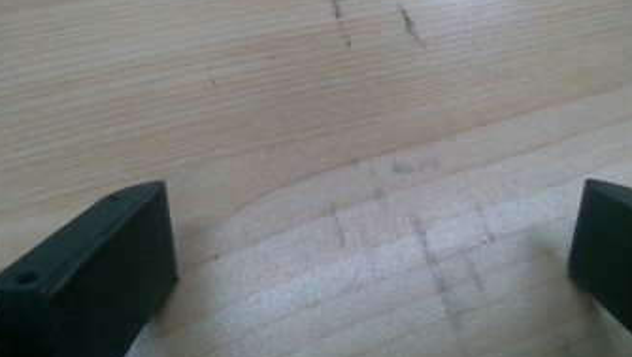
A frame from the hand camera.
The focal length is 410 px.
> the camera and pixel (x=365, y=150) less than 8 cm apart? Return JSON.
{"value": false}
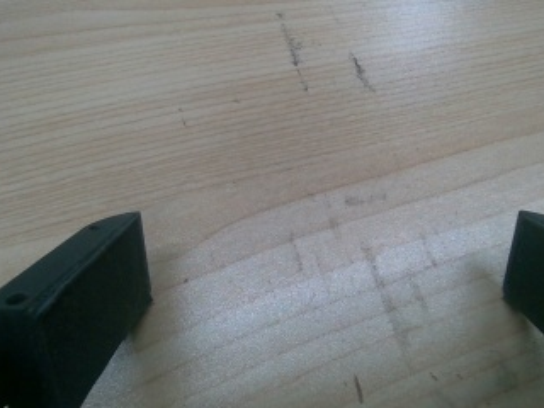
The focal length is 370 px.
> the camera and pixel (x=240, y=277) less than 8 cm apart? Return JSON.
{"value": false}
